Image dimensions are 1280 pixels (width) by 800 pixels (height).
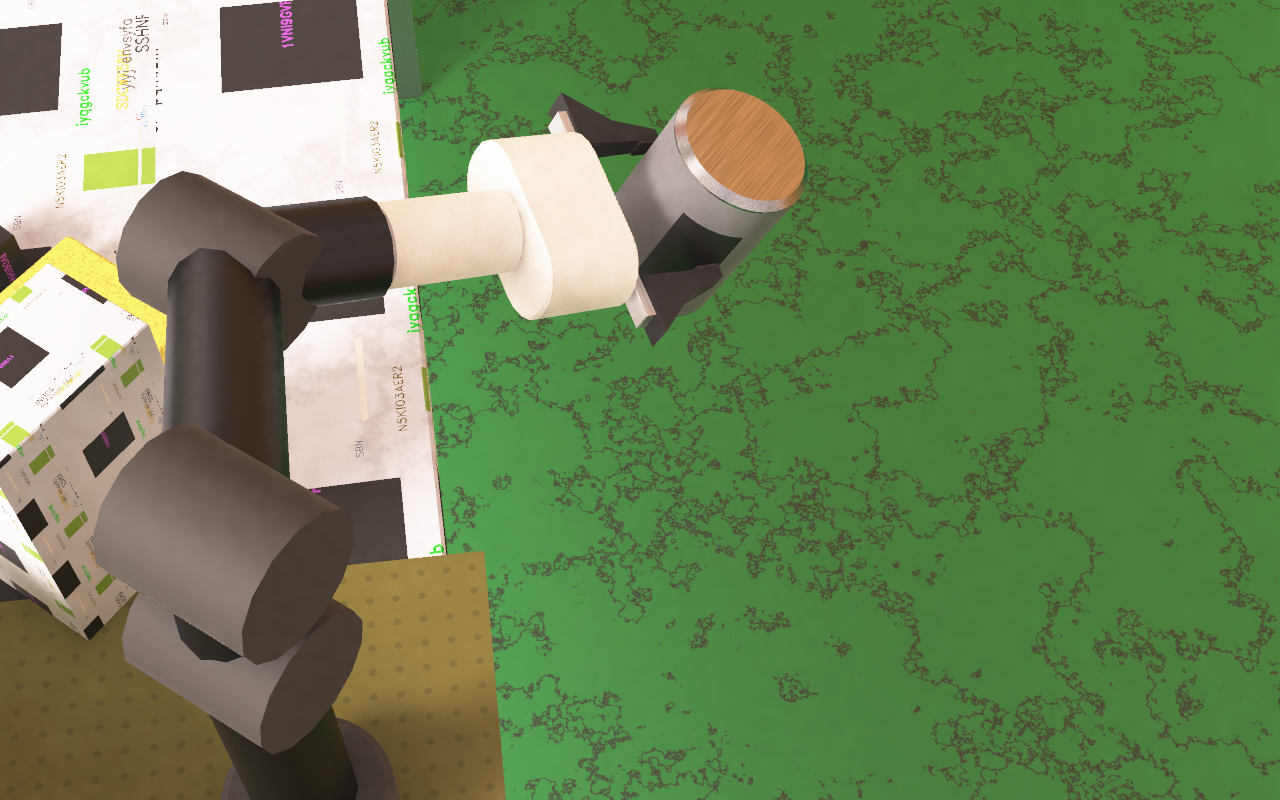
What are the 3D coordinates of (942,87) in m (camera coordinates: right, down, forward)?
(0.379, -0.391, 2.098)

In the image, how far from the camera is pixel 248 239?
2.287ft

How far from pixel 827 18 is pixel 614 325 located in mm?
568

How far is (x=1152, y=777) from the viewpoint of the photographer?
5.206ft

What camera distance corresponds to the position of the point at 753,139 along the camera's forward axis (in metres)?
0.825

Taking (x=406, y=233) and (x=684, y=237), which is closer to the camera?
(x=406, y=233)

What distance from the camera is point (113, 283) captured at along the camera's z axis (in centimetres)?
94.8

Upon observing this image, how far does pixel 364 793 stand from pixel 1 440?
0.741 ft

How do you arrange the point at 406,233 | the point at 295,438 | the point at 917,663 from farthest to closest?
1. the point at 917,663
2. the point at 295,438
3. the point at 406,233

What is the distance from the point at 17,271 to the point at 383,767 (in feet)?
1.291

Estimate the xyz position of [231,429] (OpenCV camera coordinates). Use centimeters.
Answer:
(-14.7, 1.1, 60.5)

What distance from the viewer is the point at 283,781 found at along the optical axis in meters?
0.698

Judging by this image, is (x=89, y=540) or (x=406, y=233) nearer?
(x=406, y=233)

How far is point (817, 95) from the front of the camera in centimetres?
208.7

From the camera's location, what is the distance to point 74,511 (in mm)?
782

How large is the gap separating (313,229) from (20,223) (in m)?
0.361

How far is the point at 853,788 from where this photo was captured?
5.174 feet
